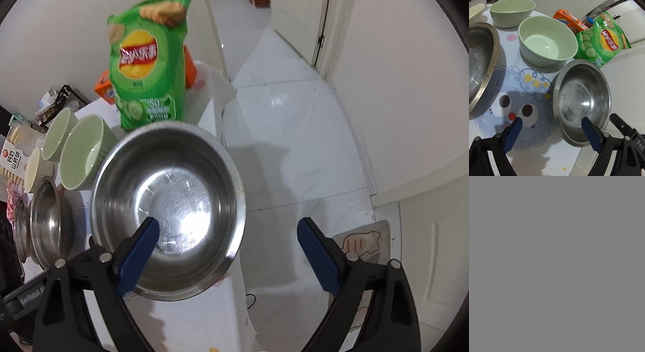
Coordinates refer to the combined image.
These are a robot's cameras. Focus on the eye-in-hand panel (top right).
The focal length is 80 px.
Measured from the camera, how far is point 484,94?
0.108 meters

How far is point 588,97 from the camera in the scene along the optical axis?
23.0 centimetres

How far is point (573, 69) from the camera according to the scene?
0.545ft

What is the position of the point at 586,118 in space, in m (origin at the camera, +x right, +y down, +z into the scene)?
(0.038, 0.038, 0.095)

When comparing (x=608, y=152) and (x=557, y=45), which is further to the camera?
(x=557, y=45)

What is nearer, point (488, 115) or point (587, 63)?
point (488, 115)

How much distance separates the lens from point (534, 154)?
0.132 m

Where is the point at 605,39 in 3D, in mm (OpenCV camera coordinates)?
(129, -132, 168)

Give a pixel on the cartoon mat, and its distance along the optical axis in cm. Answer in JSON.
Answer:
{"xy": [519, 97], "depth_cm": 14.2}

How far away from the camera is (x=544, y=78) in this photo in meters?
0.173

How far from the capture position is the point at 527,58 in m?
0.144

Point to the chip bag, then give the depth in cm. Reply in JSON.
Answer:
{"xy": [603, 40], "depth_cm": 17.0}

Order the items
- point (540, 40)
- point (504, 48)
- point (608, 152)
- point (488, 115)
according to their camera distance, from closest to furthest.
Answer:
1. point (608, 152)
2. point (488, 115)
3. point (504, 48)
4. point (540, 40)

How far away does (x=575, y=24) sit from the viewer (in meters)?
0.197

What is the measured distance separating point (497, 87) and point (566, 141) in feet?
0.509

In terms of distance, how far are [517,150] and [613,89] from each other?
1.059m

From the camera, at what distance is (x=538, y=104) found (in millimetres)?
158

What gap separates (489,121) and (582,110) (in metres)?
0.222

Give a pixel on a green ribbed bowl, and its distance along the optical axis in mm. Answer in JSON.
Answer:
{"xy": [547, 40], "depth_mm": 194}

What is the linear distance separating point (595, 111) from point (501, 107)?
0.234 meters
